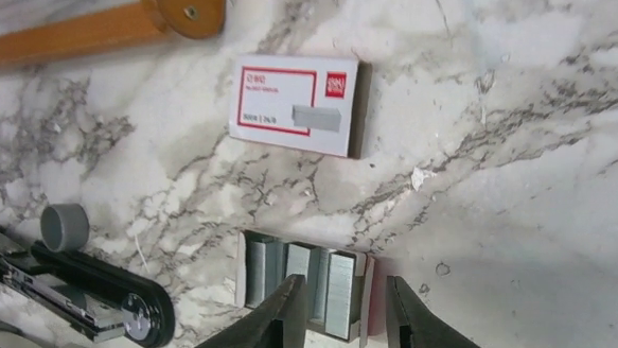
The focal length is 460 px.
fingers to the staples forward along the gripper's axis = 4.0 cm
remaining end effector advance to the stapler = 8.4 cm
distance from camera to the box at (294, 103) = 19.9 cm
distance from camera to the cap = 30.1 cm
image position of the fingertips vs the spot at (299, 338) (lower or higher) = Higher
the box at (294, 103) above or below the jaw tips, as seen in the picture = Above
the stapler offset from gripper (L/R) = Left 18.7 cm
